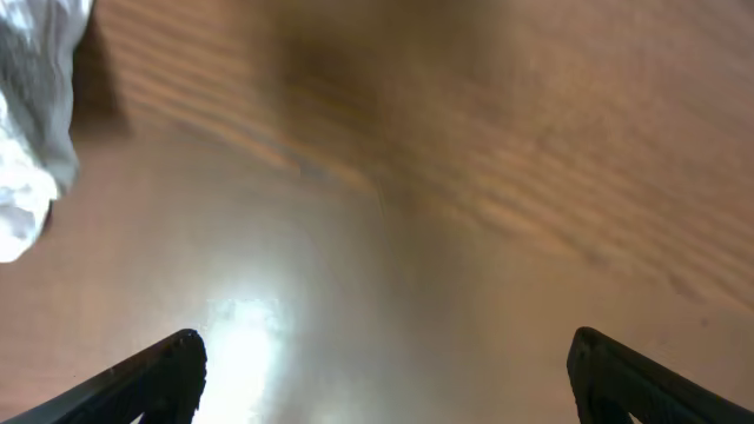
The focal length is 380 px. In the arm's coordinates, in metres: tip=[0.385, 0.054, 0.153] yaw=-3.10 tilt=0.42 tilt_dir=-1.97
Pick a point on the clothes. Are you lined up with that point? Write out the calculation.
Clothes: at (30, 117)
Going straight down, the gripper lands at: (331, 245)
Error right in the picture ≈ -0.151 m
Error up in the picture ≈ 0.072 m
Picture right, in the arm's axes = (cos(yaw), sin(yaw)) = (cos(-3.10), sin(-3.10)) = (-0.999, -0.042)
Picture up, in the arm's axes = (-sin(yaw), cos(yaw)) = (0.042, -0.999)
Move = error right × picture right + error up × picture up = -0.151 × (-0.999, -0.042) + 0.072 × (0.042, -0.999) = (0.154, -0.066) m
Target = tip + move = (0.385, 0.054) + (0.154, -0.066) = (0.539, -0.012) m
Length of the move = √(0.154² + (-0.066)²) = 0.168 m
Lined up (within 0.02 m)? 0.168 ≥ 0.02, so no
